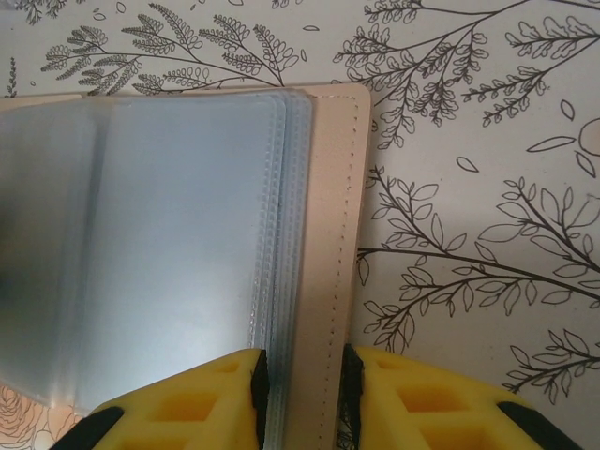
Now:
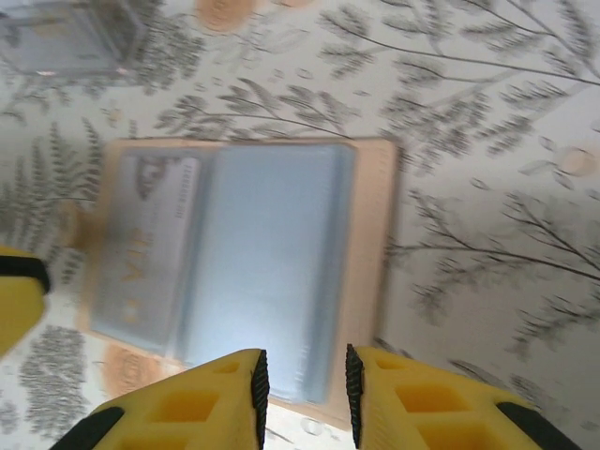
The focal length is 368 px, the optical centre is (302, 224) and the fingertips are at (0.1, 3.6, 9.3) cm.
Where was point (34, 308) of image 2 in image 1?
out of view
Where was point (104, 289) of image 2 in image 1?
out of view
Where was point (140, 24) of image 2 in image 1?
out of view
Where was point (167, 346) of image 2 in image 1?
[49, 384]
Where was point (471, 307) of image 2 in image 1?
[444, 337]
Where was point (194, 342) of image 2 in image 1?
[92, 375]
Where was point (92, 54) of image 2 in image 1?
out of view
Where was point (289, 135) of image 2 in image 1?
[212, 85]
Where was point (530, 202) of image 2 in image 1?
[536, 193]
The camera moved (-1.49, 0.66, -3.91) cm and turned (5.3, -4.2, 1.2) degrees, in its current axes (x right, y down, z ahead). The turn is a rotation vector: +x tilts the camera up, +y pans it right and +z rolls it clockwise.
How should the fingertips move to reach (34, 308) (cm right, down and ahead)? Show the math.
Same point in image 1: out of view, so can't triangulate
Depth ≈ 12.4 cm
Right of the camera ≈ -9.2 cm
Down from the camera ≈ 2.9 cm
From the fingertips = (right, down, depth) - fingertips = (-9.2, 2.9, 12.4) - (0.1, 3.6, 9.3) = (-9.3, -0.7, 3.1) cm
Between the fingers? no
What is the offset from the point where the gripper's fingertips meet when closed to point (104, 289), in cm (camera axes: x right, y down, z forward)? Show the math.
Same point in image 1: out of view, so can't triangulate
Depth ≈ 18.3 cm
Right of the camera ≈ -10.0 cm
Down from the camera ≈ 3.2 cm
From the fingertips = (right, down, depth) - fingertips = (-10.0, 3.2, 18.3) - (0.1, 3.6, 9.3) = (-10.1, -0.4, 9.0) cm
Between the fingers? no
